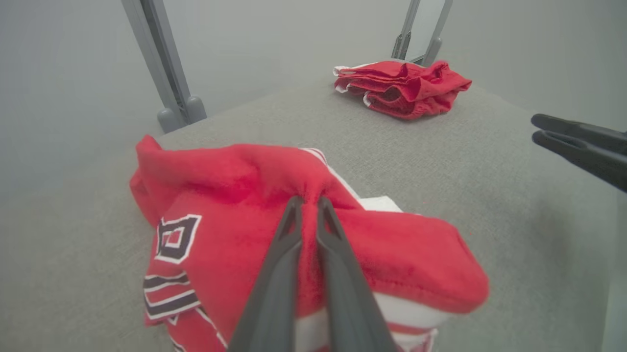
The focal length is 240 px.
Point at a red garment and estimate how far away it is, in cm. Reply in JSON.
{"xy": [408, 91], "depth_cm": 30.8}
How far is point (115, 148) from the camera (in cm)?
52.3
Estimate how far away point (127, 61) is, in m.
0.451
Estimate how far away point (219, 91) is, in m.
0.634
